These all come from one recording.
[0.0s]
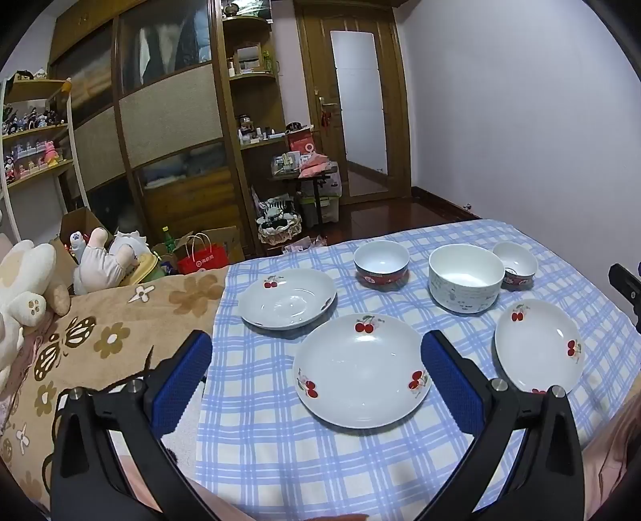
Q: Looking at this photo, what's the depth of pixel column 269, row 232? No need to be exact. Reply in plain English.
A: Estimated at 1.39 meters.
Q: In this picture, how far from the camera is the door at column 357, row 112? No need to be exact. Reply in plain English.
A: The depth is 1.84 meters.
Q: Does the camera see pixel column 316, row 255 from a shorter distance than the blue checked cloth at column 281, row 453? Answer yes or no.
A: No
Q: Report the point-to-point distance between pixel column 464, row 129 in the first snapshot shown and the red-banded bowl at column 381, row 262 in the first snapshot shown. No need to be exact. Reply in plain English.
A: Around 1.57 meters.
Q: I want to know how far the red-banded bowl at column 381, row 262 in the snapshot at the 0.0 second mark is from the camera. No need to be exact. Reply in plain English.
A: It's roughly 0.50 meters from the lens.
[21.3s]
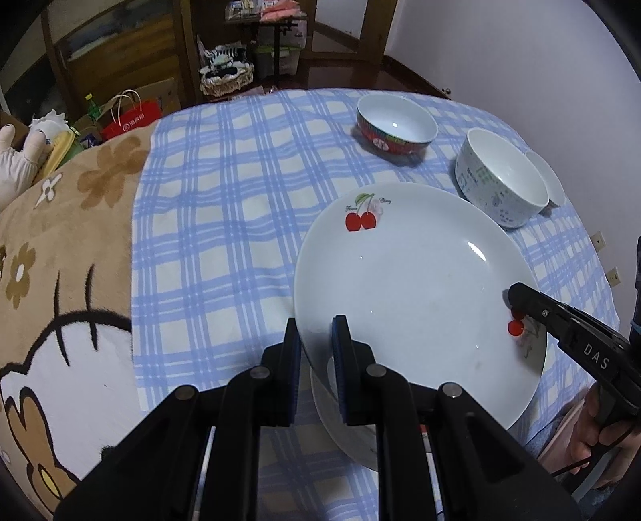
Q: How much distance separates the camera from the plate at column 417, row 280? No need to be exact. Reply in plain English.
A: Looks like 0.16 meters.
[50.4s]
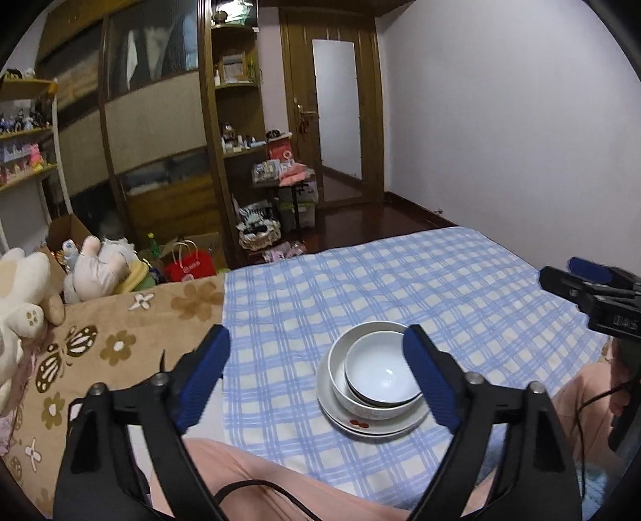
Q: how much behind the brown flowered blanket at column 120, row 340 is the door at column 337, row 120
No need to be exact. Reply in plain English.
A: Around 1.52 meters, I think.
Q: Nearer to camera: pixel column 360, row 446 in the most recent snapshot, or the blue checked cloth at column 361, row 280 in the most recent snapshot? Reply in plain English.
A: Pixel column 360, row 446 in the most recent snapshot is closer to the camera.
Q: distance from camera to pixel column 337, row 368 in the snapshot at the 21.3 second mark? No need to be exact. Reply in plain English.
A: It's about 0.09 meters away.
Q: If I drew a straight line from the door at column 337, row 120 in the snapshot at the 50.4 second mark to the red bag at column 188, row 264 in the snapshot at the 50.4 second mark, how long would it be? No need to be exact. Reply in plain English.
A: 1.76 meters or so.
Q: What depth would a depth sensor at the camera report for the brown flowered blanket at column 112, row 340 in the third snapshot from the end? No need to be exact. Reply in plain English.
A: 0.40 meters, roughly.
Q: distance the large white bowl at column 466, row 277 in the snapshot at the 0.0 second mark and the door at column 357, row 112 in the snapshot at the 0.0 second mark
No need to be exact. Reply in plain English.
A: About 1.93 meters apart.
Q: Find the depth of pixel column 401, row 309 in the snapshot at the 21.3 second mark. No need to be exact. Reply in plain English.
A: It's 0.15 meters away.
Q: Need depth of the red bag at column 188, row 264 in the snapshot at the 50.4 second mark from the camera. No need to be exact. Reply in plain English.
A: Close to 1.05 meters.
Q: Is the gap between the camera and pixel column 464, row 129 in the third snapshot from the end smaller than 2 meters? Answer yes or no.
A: Yes
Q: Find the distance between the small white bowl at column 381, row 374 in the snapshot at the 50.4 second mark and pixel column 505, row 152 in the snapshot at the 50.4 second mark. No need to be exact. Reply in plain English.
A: Best guess: 1.49 meters.
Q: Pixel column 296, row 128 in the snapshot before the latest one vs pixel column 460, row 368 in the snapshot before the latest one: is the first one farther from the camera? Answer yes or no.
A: Yes
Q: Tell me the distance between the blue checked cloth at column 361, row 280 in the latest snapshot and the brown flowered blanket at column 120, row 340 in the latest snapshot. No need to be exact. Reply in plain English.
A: It's about 0.62 meters.
